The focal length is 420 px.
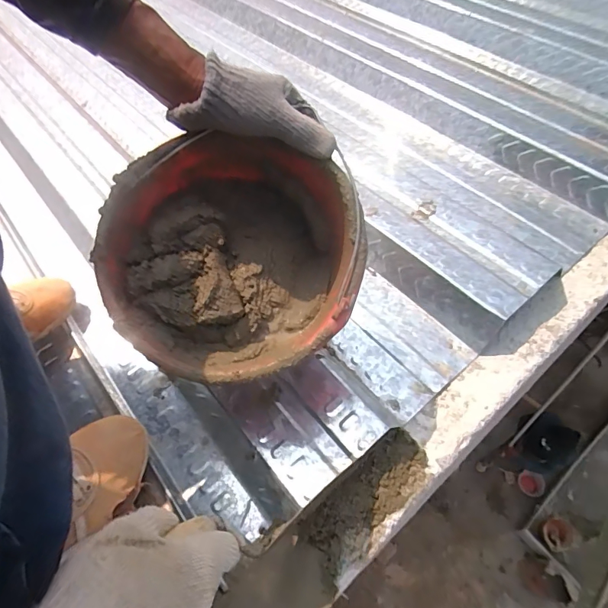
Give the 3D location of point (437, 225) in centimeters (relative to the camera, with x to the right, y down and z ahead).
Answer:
(19.7, -11.6, 62.6)

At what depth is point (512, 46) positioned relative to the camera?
94.5cm

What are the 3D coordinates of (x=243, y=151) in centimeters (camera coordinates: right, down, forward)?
(-6.0, -15.2, 42.2)

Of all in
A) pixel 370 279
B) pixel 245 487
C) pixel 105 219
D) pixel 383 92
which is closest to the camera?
pixel 105 219

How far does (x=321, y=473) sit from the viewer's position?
443mm

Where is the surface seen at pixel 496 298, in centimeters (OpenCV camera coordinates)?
(24.8, -0.7, 54.8)

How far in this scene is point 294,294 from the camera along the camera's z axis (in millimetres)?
450

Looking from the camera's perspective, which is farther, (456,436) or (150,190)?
(456,436)

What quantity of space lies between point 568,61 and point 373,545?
0.990m

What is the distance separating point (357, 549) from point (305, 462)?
103 millimetres

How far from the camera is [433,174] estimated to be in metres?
0.750

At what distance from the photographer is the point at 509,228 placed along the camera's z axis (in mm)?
665

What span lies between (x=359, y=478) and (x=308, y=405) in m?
0.097

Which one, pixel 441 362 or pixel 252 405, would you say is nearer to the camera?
pixel 252 405

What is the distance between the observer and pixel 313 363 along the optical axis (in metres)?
0.512

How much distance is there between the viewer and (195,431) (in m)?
0.524

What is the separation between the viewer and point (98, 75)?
101.8 cm

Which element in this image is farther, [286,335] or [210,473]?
[210,473]

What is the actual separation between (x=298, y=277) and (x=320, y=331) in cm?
8.9

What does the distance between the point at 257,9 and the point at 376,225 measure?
0.804 m

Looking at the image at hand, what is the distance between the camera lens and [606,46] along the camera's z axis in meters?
0.861

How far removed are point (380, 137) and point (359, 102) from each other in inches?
5.56

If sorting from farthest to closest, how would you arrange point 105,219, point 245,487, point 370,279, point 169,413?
1. point 370,279
2. point 169,413
3. point 245,487
4. point 105,219
